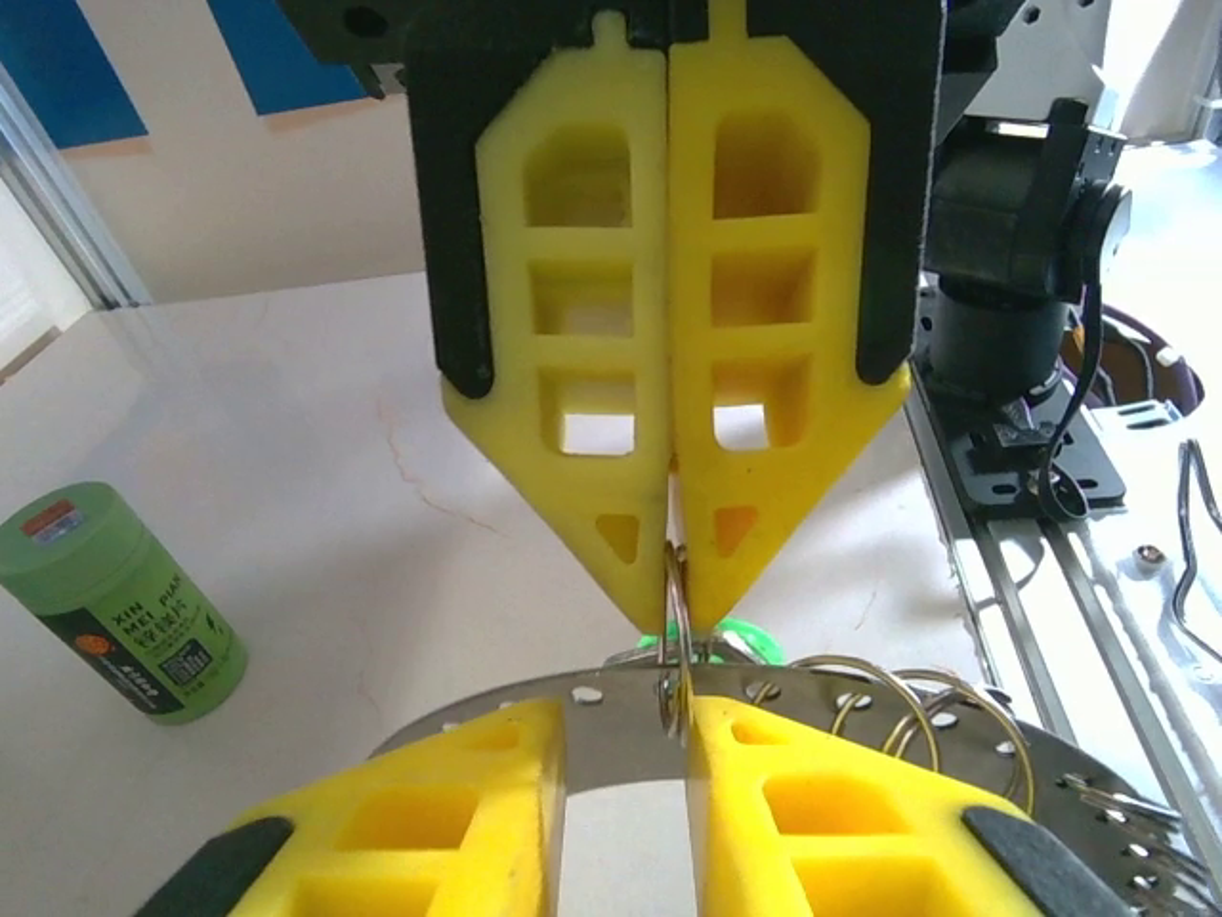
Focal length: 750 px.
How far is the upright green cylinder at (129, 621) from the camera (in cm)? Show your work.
Real span ≈ 11.6 cm
Opposite edges: (30, 504), (208, 714)
Span in pixels = √((208 - 30)² + (714 - 504)²) = 275 px
Distance from the camera = focal length · real span / span in pixels = 750 · 11.6 / 275 = 31.6 cm
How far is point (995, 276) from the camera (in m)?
0.327
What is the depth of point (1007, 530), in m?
0.340
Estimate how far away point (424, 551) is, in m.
0.393
